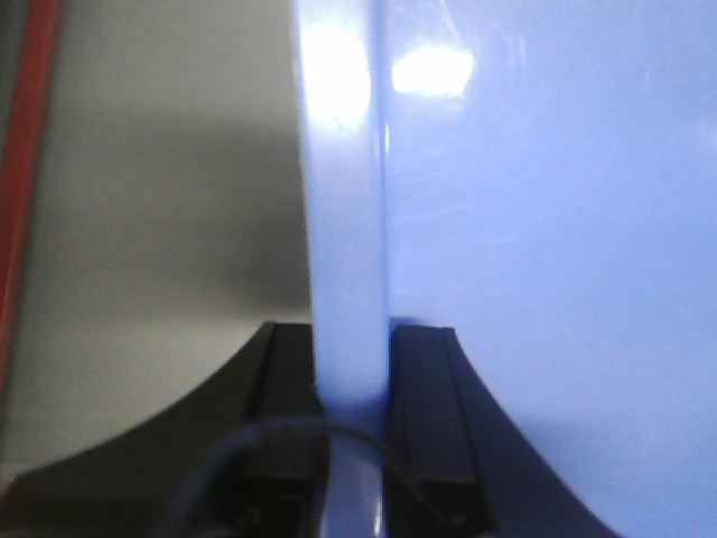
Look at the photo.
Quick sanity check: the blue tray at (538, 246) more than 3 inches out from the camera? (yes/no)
Yes.
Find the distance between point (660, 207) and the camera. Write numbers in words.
Six inches.
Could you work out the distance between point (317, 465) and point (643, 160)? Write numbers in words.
Five inches.
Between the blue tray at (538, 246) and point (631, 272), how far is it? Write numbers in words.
One inch.
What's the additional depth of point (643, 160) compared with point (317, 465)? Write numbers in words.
Three inches.
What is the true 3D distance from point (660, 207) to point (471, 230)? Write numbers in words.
Two inches.
